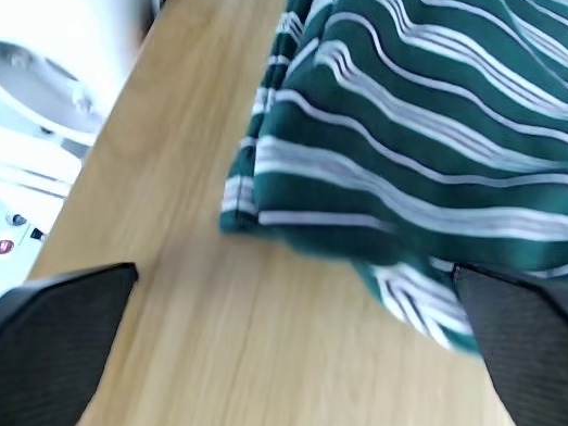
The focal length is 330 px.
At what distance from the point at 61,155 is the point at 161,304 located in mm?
137

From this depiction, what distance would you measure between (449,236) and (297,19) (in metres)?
0.099

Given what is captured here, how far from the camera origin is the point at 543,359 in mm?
65

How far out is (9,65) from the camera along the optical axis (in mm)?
137

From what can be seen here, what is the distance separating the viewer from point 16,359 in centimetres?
5.3

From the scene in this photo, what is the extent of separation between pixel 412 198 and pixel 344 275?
3.6 centimetres

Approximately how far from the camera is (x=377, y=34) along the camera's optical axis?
13.5 cm

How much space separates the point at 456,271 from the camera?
10.6 cm

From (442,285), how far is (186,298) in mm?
80

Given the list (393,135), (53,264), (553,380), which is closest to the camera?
(553,380)

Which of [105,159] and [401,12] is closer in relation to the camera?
[105,159]

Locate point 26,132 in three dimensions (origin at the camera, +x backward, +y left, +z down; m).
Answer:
(-0.171, 0.135, -0.042)

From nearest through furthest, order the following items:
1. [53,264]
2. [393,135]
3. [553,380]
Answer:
[553,380] → [53,264] → [393,135]

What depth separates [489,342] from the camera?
0.084m

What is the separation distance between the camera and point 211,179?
10.8 centimetres

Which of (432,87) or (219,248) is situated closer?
(219,248)

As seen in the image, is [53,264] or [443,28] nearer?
[53,264]

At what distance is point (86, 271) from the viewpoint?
8.2 centimetres

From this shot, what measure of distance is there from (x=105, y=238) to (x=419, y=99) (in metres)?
0.120

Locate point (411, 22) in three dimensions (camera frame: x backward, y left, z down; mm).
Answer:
(-144, -51, -76)

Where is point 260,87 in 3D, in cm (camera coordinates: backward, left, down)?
(-12.3, 0.9, -4.4)

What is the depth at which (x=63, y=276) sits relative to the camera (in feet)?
0.235

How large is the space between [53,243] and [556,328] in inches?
4.80
